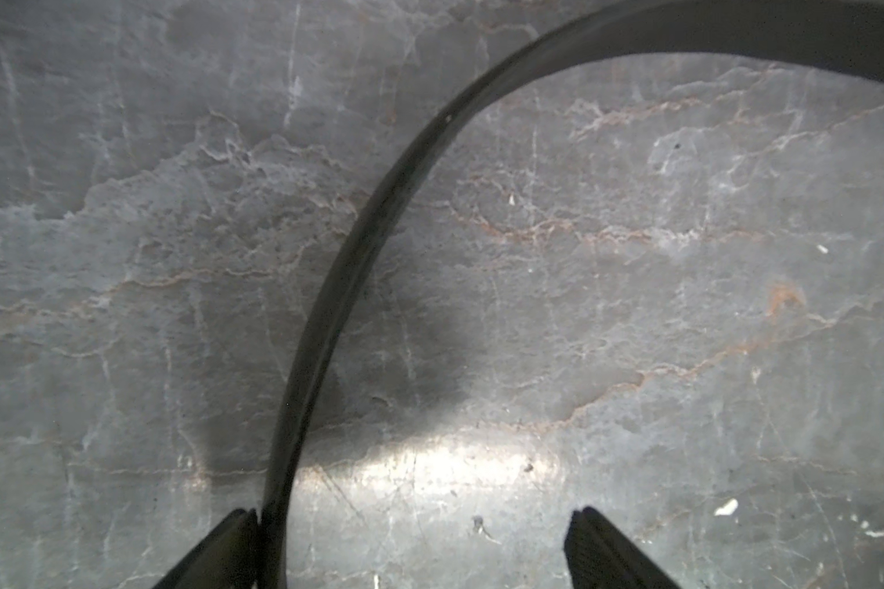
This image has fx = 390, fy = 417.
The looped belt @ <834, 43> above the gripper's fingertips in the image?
yes
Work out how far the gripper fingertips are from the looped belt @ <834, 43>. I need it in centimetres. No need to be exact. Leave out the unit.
21
